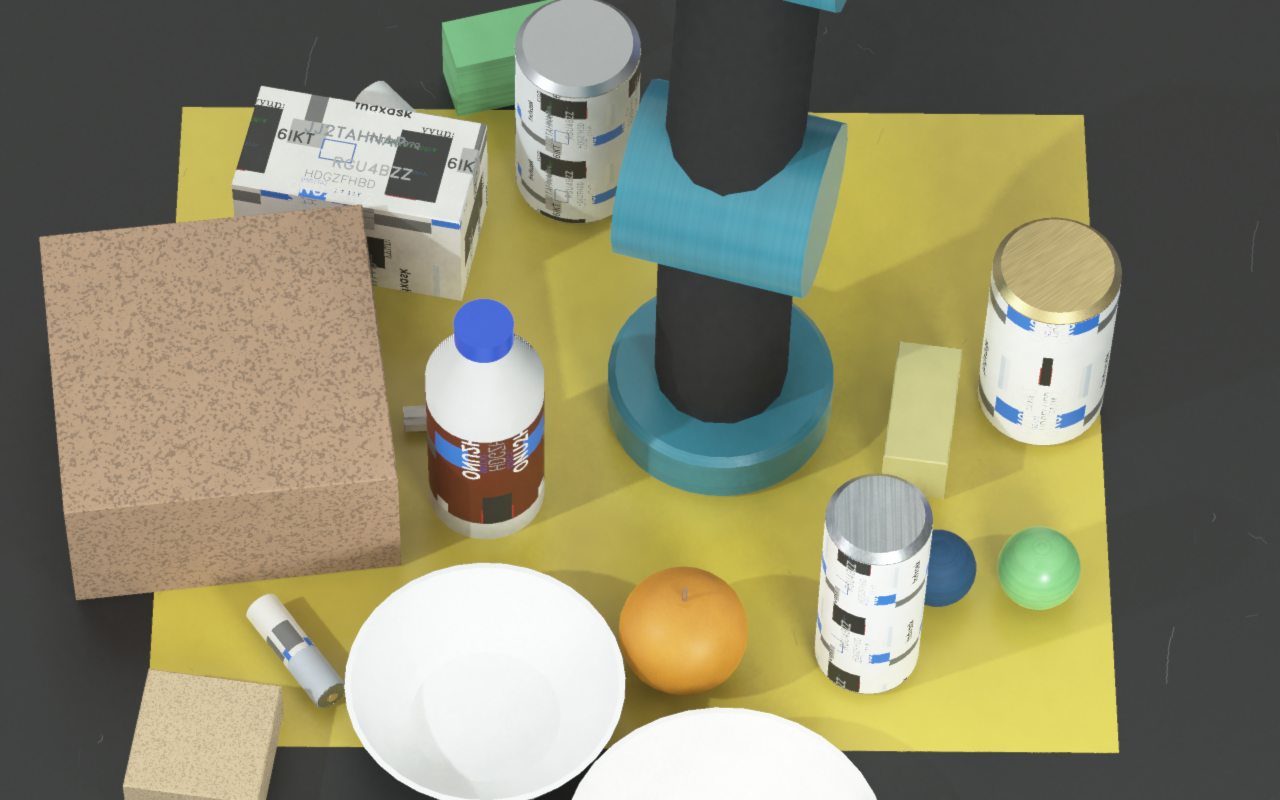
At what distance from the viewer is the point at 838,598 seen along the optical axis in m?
2.676

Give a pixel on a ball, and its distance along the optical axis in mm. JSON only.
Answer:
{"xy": [948, 569], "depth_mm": 2744}

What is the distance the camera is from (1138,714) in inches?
107.92

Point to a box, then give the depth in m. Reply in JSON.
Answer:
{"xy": [379, 171], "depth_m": 2.831}

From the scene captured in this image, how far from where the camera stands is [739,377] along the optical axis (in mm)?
2758

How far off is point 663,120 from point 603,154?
209mm

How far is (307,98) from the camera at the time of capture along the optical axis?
2.857 meters

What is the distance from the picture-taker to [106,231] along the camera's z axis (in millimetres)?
2792

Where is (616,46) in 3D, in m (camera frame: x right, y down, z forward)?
(-0.012, -0.185, 2.817)

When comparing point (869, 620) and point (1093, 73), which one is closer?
point (869, 620)

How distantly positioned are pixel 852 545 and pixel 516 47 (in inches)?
14.05

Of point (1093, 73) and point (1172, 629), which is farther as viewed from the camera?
point (1093, 73)

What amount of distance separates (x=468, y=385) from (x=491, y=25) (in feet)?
0.983

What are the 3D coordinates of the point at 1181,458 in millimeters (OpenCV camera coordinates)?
(284, 31, 2827)

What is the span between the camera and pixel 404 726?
8.933 feet

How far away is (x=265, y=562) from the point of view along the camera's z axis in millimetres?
2762

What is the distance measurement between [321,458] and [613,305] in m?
0.229

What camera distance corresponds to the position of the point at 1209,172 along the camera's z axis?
2929mm

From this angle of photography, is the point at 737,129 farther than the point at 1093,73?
No
